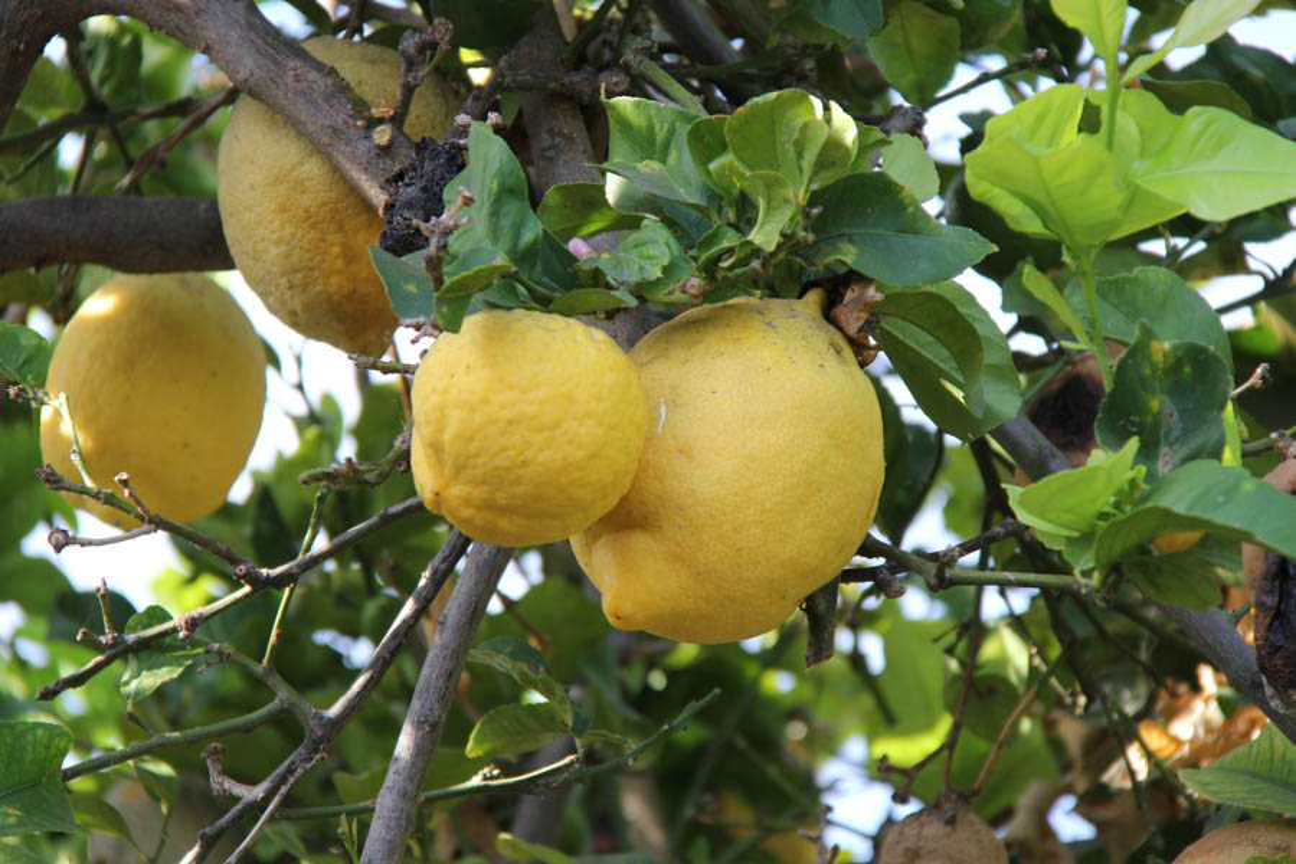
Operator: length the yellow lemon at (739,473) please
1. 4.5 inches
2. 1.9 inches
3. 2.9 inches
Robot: 1
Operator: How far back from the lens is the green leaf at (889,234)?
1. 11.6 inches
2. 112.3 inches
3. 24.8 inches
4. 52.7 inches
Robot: 3
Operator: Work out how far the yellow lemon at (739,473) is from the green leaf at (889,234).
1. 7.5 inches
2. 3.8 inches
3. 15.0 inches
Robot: 2
